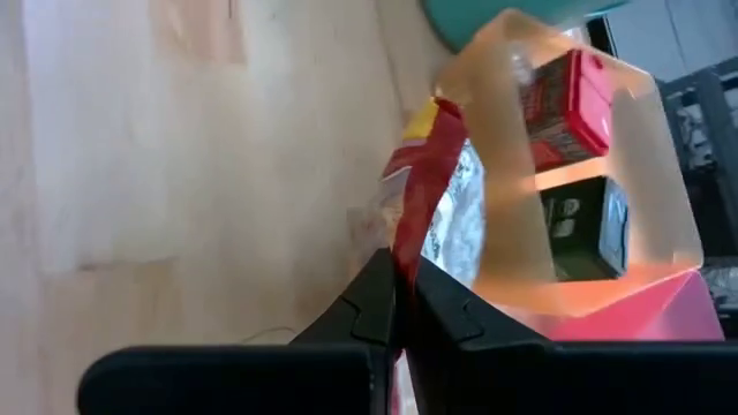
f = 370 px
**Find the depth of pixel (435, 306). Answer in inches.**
2.8

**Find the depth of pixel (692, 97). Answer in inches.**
99.8

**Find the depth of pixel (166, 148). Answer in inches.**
6.5

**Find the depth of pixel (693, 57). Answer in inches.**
138.8

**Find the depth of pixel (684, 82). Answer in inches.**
97.7

